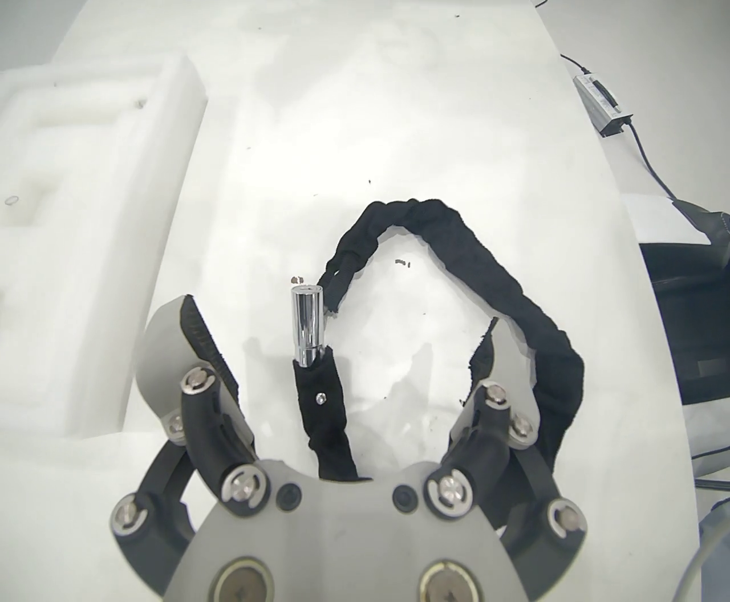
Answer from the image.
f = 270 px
What's farther from the viewpoint: pixel (x=206, y=50) or pixel (x=101, y=581)? pixel (x=206, y=50)
What's farther from the viewpoint: pixel (x=222, y=27) or pixel (x=194, y=191)? pixel (x=222, y=27)
What's farther from the viewpoint: pixel (x=614, y=144) or pixel (x=300, y=252)? pixel (x=614, y=144)
Distance of pixel (x=453, y=288) from the lens? Answer in centimeters. No need to be exact. Digits only. 20
